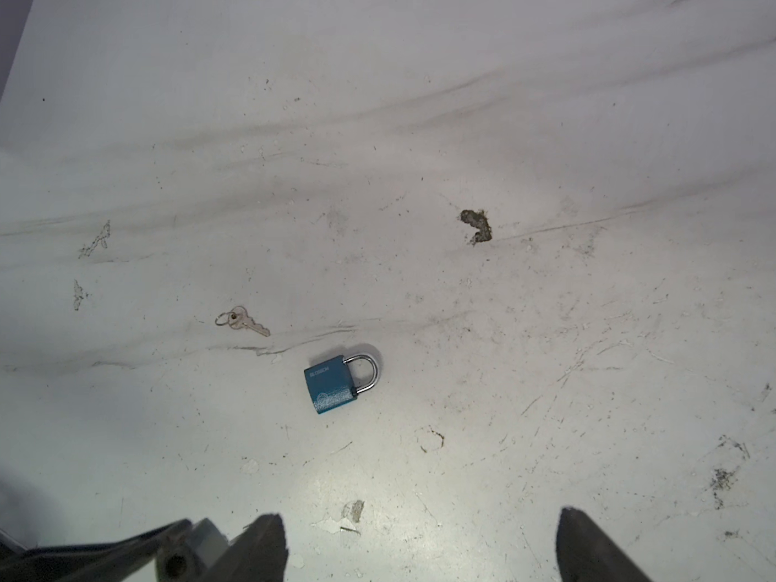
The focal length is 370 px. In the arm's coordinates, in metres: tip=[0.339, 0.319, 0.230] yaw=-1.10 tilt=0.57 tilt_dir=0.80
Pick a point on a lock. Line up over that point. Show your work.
Lock: pixel (330, 381)
Where the gripper would land: (466, 403)
Error right in the image ≈ -0.109 m
Error up in the image ≈ 0.016 m
Image right, in the arm's axes = (cos(yaw), sin(yaw)) = (cos(-1.10), sin(-1.10)) = (0.454, -0.891)
Image up, in the arm's axes = (-sin(yaw), cos(yaw)) = (0.891, 0.454)
Move = error right · image right + error up · image up = -0.109 · (0.454, -0.891) + 0.016 · (0.891, 0.454) = (-0.035, 0.104) m
Target = tip + move = (0.339, 0.319) + (-0.035, 0.104) = (0.304, 0.423) m
Distance to move = √((-0.035)² + 0.104²) = 0.110 m
Lined up before moving (within 0.02 m)? 0.110 ≥ 0.02, so no
